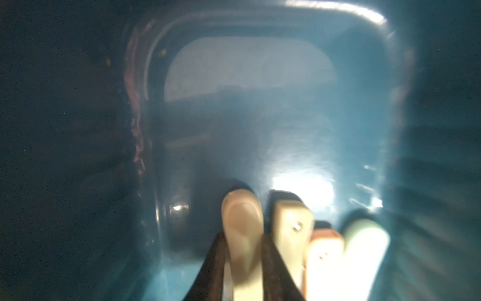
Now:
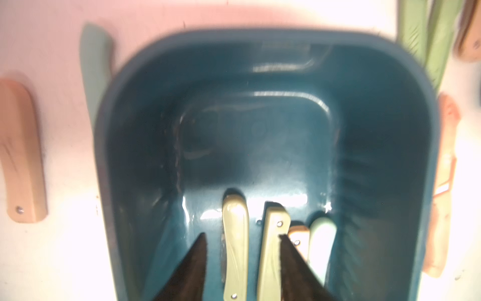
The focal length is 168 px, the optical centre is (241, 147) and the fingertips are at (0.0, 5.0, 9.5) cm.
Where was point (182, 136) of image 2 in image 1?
[144, 78]
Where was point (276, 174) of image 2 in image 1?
[296, 150]
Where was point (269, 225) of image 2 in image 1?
[282, 228]
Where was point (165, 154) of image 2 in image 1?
[112, 104]
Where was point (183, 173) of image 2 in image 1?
[149, 142]
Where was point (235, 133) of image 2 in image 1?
[234, 77]
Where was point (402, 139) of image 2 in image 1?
out of view
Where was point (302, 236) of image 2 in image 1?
[331, 246]
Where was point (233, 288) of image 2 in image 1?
out of view
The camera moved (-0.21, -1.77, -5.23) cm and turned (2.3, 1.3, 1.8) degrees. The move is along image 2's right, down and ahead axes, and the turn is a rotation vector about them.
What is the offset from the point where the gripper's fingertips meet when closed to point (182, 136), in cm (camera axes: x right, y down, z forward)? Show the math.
In image 1: (144, 78)
Lens distortion: small
With the camera's turn undone = (144, 78) rotated by (-2.3, -1.3, -1.8) degrees = (138, 88)
Parallax in y = 88 - 136 = -48 px
Pixels from centre = 88 - 147 = -59 px
Depth = (focal length × move down - pixels from centre × move ahead) / parallax = (168 × (-1.77) - (-59) × (-5.23)) / (-48) = (-297.36 - 308.57) / (-48) = -605.93 / (-48) = 12.6 cm
Right of the camera = (x - centre x) × depth / focal length = (182 - 241) × 12.6 / 168 = -4.4 cm
Down from the camera = (y - centre y) × depth / focal length = (136 - 147) × 12.6 / 168 = -0.8 cm
Offset = (right, down, depth) - fingertips = (-4.4, -0.8, 12.6) - (0.0, 5.0, 9.5) = (-4.4, -5.8, 3.1) cm
Between the fingers? no
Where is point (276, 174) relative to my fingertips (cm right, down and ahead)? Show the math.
In image 1: (296, 150)
Lens distortion: small, but non-square pixels can throw off triangulation
Estimated depth ≈ 14.3 cm
Right of the camera ≈ 3.0 cm
Down from the camera ≈ 2.1 cm
Offset = (right, down, depth) - fingertips = (3.0, 2.1, 14.3) - (0.0, 5.0, 9.5) = (3.0, -2.9, 4.8) cm
Between the fingers? no
